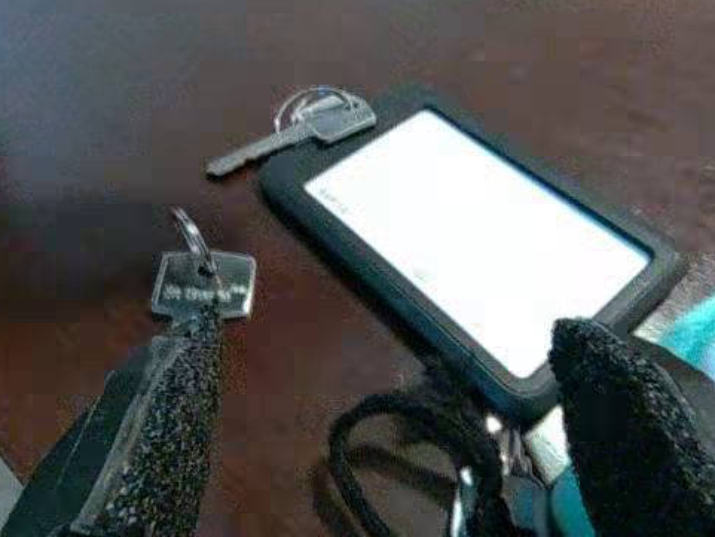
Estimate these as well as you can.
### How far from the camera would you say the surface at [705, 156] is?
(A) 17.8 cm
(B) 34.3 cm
A

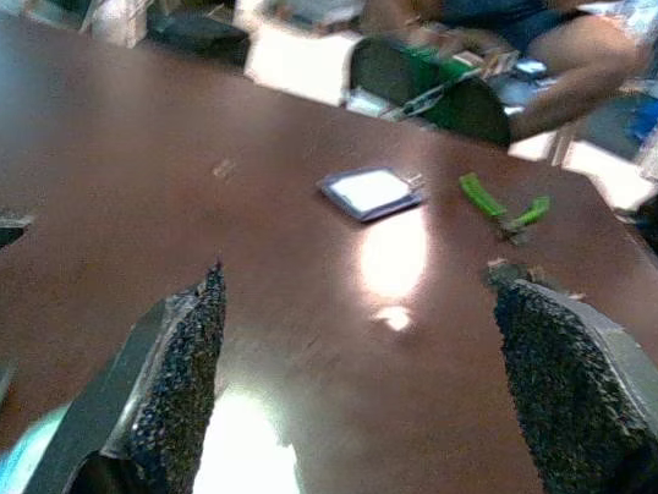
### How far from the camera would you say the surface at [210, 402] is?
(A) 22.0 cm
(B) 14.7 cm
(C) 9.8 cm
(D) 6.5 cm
C

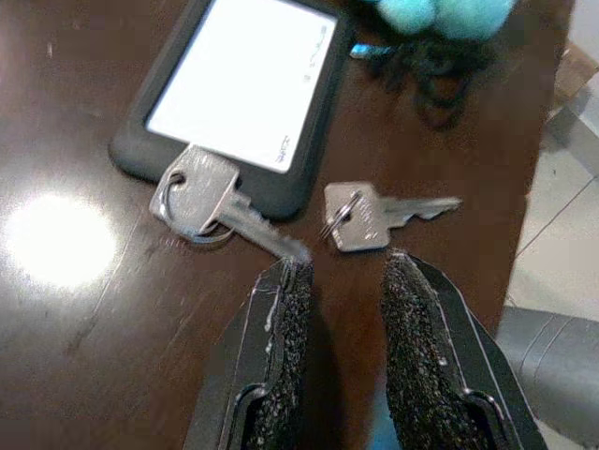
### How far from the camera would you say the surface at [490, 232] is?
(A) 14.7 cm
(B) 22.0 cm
A

